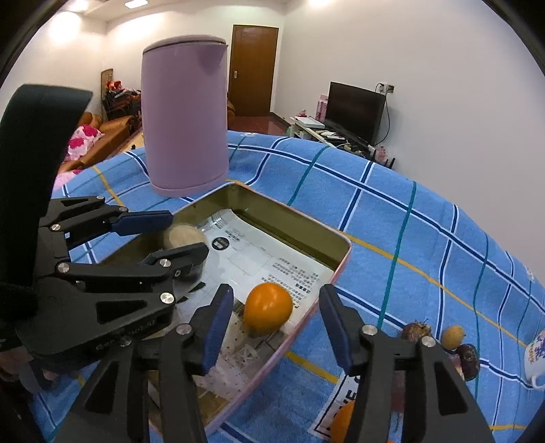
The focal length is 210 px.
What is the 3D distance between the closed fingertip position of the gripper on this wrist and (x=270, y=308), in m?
0.013

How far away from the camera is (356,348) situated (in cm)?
6.7

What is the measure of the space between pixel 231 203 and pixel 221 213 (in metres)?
0.016

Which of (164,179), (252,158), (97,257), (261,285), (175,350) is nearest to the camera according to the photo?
(175,350)

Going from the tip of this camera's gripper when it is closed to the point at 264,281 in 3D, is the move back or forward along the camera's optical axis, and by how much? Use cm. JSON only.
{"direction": "forward", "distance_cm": 6.0}

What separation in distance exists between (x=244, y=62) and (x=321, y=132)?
2.744 metres

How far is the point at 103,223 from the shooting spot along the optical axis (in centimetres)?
11.3

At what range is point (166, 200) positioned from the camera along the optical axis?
271 millimetres

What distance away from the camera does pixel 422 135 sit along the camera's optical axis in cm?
103.4

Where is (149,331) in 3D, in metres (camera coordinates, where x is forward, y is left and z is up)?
(0.075, 0.057, -0.044)

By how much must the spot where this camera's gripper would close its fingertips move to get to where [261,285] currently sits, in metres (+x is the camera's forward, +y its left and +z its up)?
(0.015, 0.011, 0.001)

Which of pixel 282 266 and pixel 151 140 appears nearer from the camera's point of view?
pixel 282 266

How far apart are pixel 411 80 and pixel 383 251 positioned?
158.1 cm

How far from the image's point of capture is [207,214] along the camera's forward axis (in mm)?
223

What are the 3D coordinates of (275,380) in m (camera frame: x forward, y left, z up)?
(0.127, 0.000, -0.107)

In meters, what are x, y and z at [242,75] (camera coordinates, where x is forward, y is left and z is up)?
(3.109, 0.630, 3.032)

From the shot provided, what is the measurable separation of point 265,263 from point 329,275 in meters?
0.063

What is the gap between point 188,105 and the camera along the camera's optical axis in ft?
0.663

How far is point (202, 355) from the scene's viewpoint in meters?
0.063

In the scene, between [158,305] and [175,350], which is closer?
[175,350]

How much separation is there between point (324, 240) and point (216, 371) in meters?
0.146

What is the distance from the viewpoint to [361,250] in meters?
0.231

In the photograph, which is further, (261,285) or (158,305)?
(261,285)

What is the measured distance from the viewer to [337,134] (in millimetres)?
1713

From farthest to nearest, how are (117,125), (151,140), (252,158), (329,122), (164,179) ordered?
(117,125)
(329,122)
(252,158)
(164,179)
(151,140)

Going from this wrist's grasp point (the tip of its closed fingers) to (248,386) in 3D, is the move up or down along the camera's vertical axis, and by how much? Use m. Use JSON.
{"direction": "down", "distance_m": 0.041}

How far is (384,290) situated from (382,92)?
5.718ft
